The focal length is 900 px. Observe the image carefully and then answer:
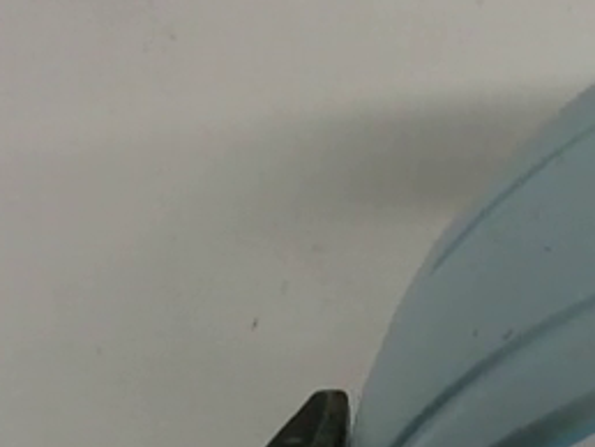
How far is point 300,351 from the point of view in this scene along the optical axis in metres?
0.37

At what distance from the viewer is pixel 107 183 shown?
404 millimetres

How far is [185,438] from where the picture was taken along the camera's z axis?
39.1cm

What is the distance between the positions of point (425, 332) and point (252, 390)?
28.2 cm

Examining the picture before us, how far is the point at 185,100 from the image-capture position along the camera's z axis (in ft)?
1.28

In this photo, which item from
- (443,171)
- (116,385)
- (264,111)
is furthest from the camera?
(116,385)

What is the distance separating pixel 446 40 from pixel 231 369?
6.34 inches

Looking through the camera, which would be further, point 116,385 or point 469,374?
point 116,385

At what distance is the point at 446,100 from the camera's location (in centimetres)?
35.1

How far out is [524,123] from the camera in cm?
34.0

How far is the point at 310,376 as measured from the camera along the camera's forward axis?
0.37 m

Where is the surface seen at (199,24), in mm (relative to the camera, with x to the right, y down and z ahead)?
(-40, -82, 389)

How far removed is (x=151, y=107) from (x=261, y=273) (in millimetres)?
85

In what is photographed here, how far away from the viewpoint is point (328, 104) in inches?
14.49

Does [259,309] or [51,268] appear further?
[51,268]

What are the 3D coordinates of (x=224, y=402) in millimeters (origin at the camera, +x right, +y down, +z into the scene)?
(-32, 76, 384)

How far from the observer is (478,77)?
1.138 feet

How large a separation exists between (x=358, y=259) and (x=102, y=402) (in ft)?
0.44

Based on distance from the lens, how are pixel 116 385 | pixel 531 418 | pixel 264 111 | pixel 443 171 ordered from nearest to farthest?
1. pixel 531 418
2. pixel 443 171
3. pixel 264 111
4. pixel 116 385

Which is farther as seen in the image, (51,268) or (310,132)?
(51,268)

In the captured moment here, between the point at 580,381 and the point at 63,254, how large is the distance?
35.0 cm

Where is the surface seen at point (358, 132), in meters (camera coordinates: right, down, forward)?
(0.024, -0.036, 0.364)
